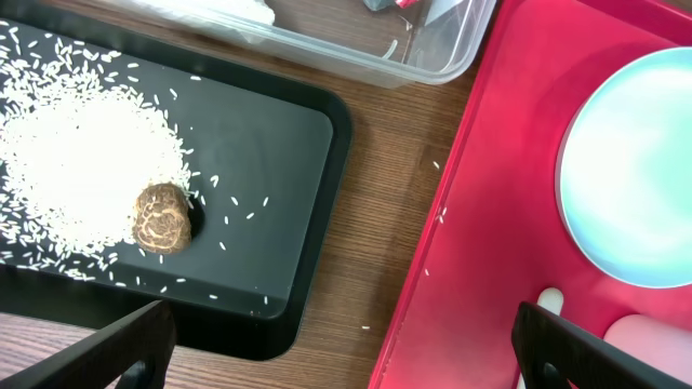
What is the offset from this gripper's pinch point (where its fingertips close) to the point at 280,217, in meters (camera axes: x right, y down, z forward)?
(-0.048, -0.017, 0.168)

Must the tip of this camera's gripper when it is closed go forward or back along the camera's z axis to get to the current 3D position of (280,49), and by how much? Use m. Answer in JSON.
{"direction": "forward", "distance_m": 0.115}

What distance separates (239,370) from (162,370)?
0.216 metres

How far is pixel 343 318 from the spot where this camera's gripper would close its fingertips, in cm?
19.9

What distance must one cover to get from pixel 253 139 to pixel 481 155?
0.174 meters

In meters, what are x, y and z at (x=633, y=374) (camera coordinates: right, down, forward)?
(0.048, 0.030, 0.059)

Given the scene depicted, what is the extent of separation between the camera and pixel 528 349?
0.088m

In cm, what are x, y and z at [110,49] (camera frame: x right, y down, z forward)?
(-15.8, -9.9, 23.3)

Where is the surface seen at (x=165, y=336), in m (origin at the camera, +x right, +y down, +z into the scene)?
(-0.047, 0.037, 0.091)

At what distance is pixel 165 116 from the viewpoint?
24.3cm

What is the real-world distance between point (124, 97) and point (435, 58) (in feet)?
0.676

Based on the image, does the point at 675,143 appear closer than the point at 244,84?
No

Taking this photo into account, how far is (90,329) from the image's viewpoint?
0.227 meters

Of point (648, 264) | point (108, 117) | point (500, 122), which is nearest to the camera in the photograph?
point (108, 117)

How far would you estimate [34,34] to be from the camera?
8.95 inches

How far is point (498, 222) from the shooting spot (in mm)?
283

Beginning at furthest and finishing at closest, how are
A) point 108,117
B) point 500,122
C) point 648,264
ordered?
point 648,264
point 500,122
point 108,117

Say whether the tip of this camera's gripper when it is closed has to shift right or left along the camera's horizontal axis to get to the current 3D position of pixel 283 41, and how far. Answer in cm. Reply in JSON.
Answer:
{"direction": "left", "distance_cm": 2.8}

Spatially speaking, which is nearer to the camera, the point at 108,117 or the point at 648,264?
the point at 108,117

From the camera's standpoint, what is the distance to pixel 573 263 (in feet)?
0.971

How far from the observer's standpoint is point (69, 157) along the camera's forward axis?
0.240 metres

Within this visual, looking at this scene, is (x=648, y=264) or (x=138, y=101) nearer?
(x=138, y=101)

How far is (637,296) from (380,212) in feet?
0.810

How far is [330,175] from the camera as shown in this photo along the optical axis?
0.850 ft

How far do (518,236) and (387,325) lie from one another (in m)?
0.131

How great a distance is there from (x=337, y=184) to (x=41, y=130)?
0.672ft

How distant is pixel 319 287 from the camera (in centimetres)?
27.8
